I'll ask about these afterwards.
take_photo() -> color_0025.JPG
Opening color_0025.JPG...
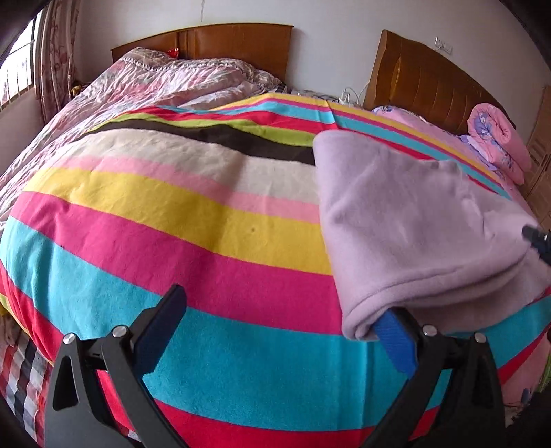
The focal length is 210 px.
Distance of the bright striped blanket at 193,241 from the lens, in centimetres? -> 14.5
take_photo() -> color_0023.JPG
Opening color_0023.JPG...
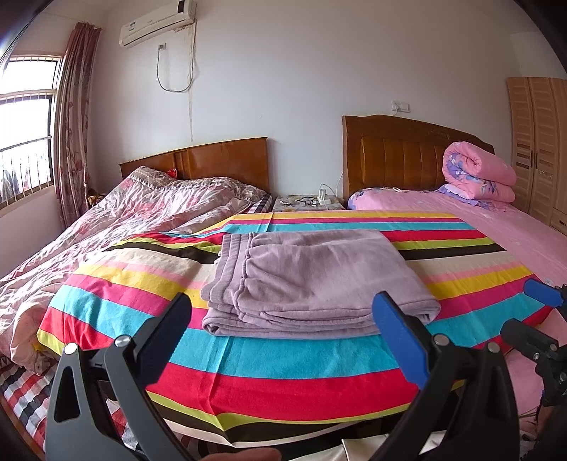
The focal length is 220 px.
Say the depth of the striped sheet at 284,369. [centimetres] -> 22.2
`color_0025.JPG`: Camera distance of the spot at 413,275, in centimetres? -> 9.8
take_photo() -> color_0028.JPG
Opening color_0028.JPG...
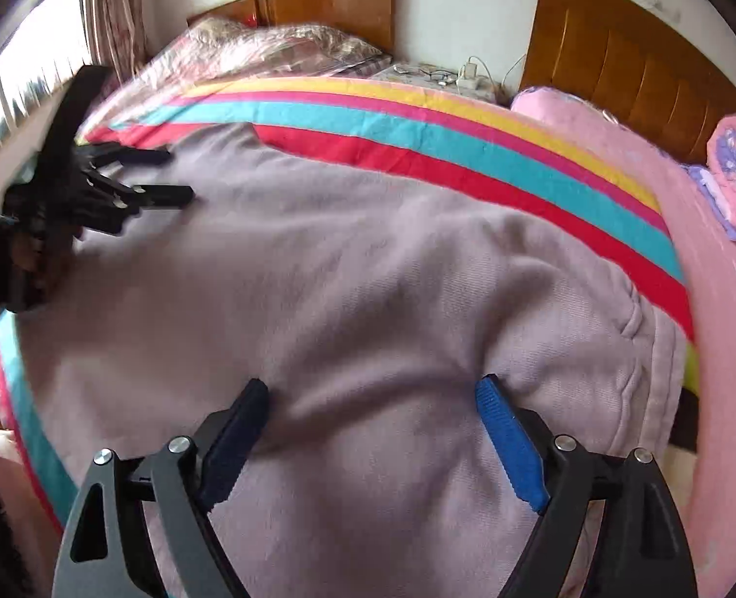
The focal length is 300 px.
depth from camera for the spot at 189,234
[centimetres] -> 16.3
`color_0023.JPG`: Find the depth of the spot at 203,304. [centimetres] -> 32.3
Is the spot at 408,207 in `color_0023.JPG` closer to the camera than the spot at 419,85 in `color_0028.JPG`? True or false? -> False.
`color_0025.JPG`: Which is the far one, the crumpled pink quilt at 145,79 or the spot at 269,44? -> spot at 269,44
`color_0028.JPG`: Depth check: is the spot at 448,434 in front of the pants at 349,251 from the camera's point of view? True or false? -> True.
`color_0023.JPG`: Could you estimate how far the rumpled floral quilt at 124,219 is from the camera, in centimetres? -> 126.7
